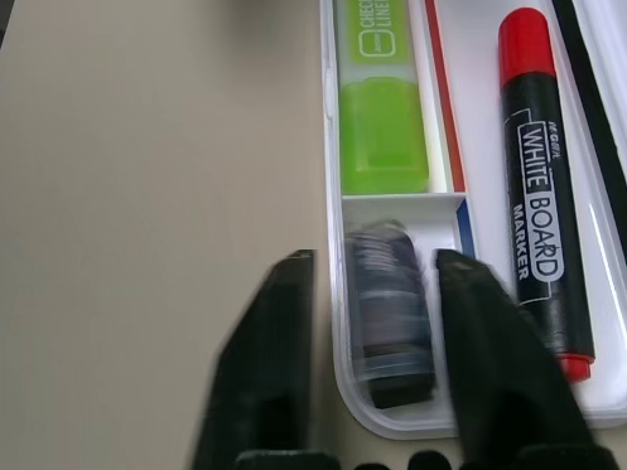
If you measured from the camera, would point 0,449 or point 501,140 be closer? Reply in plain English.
Point 0,449, by the look of it.
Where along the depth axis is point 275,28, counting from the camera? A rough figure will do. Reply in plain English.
178 millimetres or so.
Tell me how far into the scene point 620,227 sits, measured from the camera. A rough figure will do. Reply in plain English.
Roughly 137 millimetres.
